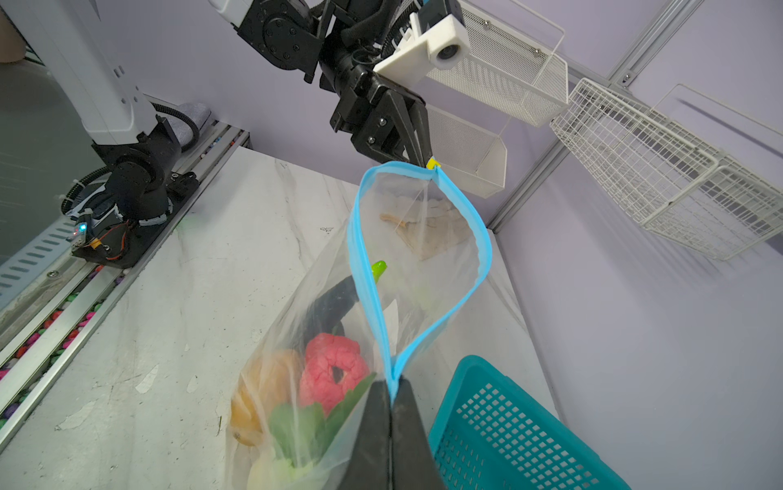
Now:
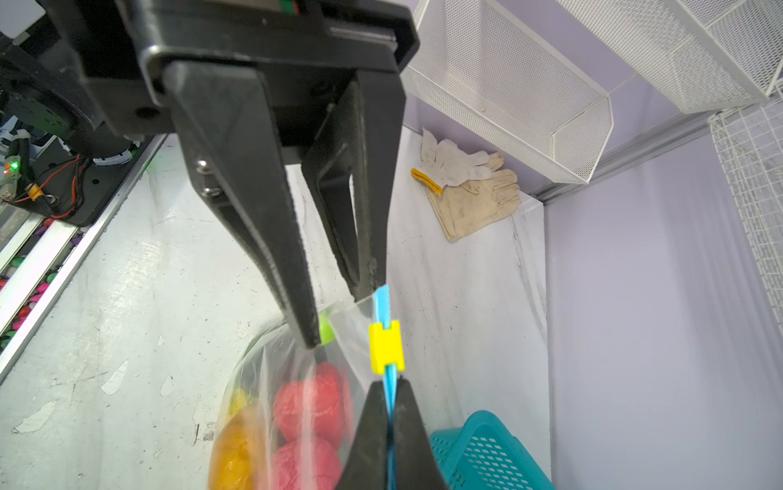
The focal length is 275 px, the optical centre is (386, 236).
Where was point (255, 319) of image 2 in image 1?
[265, 326]
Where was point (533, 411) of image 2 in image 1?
[534, 392]
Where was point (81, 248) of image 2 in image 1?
[124, 283]
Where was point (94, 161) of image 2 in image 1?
[139, 222]
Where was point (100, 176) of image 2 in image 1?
[142, 233]
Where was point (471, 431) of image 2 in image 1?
[463, 373]
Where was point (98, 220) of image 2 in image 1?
[137, 263]
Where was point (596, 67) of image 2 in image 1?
[484, 121]
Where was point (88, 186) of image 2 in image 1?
[133, 239]
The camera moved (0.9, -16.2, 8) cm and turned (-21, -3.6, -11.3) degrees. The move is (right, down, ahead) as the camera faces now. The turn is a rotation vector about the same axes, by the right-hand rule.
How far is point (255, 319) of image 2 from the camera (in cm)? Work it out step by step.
In image 1: (265, 326)
Lens distortion: small
With the camera's turn undone = (265, 326) rotated by (21, 3.6, 11.3) degrees = (284, 200)
Disparity in y = 200 - 319 = -119 px
Pixels from centre = 200 - 236 = -36 px
Depth = (focal length · move down - pixels from centre · move ahead) / disparity = (275 · (-16.2) - (-36) · 8) / (-119) = (-4455 - (-288)) / (-119) = -4167 / (-119) = 35.0 cm
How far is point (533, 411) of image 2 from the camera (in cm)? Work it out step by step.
In image 1: (534, 392)
Lens distortion: small, but non-square pixels can throw off triangulation
Depth ≈ 47.8 cm
